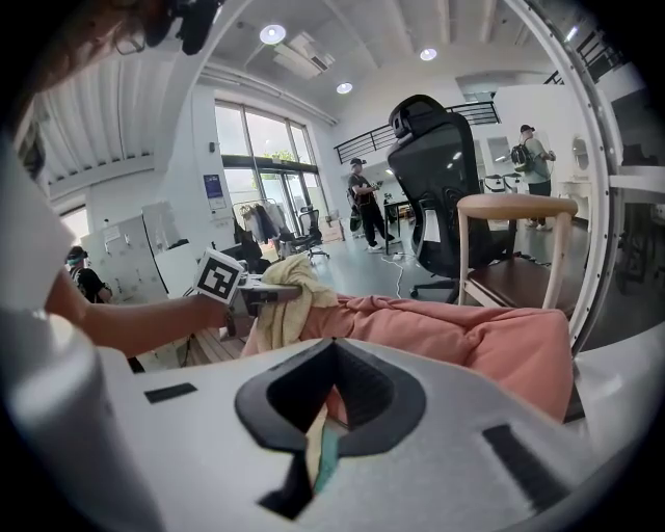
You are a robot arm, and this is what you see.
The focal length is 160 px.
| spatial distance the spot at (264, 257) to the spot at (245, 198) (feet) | 4.8 |
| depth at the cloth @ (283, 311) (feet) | 1.0 |
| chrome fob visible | nope |
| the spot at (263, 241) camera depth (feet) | 10.1 |
